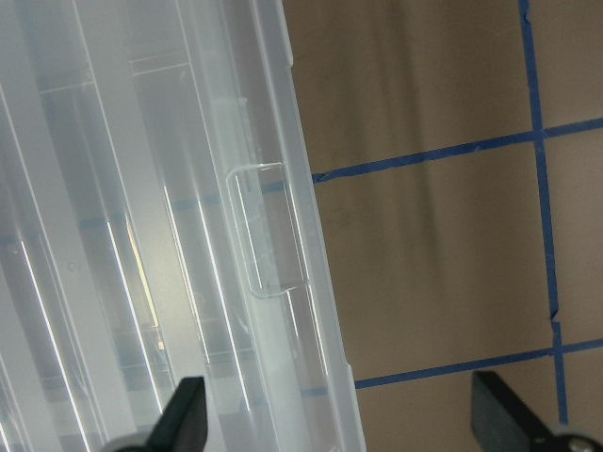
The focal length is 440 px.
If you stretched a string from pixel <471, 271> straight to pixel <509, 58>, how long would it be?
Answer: around 21.9 centimeters
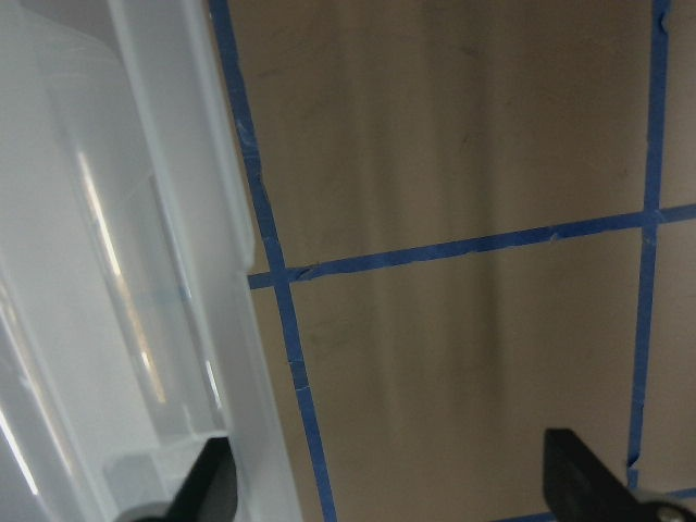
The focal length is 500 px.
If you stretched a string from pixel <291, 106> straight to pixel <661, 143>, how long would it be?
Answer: around 22.1 centimeters
